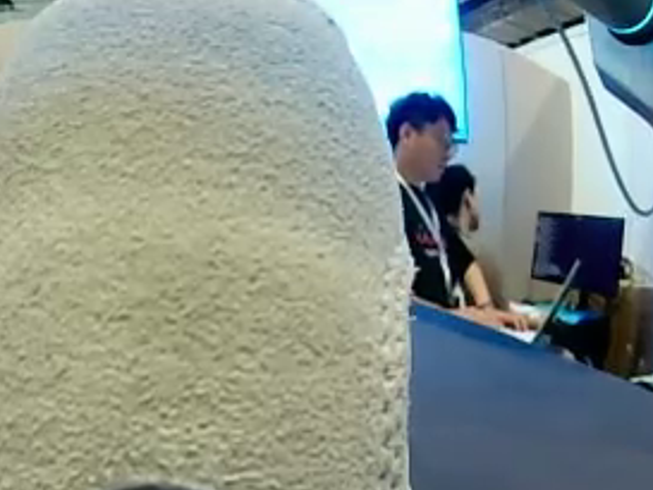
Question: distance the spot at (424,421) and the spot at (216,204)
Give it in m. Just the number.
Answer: 0.23

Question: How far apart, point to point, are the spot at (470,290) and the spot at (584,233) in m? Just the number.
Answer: 1.09

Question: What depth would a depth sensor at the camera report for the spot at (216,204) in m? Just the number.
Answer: 0.06

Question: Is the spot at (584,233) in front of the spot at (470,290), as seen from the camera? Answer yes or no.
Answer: No.

